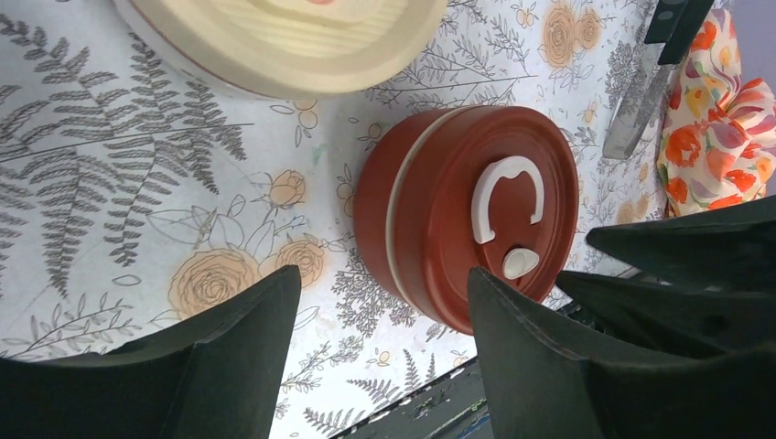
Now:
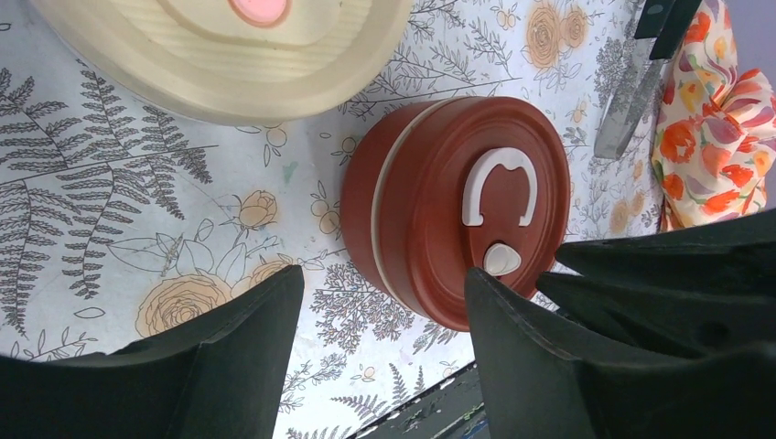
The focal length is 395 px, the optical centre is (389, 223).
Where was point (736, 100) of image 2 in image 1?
[740, 107]
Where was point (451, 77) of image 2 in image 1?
[472, 71]
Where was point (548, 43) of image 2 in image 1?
[563, 43]
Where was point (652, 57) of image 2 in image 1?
[661, 62]
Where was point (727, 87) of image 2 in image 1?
[732, 94]
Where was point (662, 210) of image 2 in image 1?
[666, 214]
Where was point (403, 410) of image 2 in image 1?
[414, 396]
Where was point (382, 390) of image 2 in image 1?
[396, 375]
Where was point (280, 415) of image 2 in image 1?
[298, 395]
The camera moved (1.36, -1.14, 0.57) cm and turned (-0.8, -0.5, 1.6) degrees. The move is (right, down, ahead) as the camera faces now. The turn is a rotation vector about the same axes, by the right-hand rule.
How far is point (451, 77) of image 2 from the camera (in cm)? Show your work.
In image 1: (472, 71)
Lens distortion: small
Corrected for the turn = (472, 71) rotated by (0.8, 0.5, -1.6) degrees = (472, 62)
Parallax in x = 472 - 451 = 21 px
Pixels from centre = 472 - 389 = 83 px
Depth = (focal length · move right - pixels from centre · move ahead) / parallax = (395 · 1.36 - 83 · 0.57) / 21 = (537.2 - 47.31) / 21 = 489.89 / 21 = 23.3 cm
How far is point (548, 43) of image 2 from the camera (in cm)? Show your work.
In image 1: (563, 43)
Lens distortion: small
Corrected for the turn = (563, 43) rotated by (0.8, 0.5, -1.6) degrees = (563, 31)
Parallax in x = 563 - 548 = 15 px
Pixels from centre = 563 - 389 = 174 px
Depth = (focal length · move right - pixels from centre · move ahead) / parallax = (395 · 1.36 - 174 · 0.57) / 15 = (537.2 - 99.18) / 15 = 438.02 / 15 = 29.2 cm
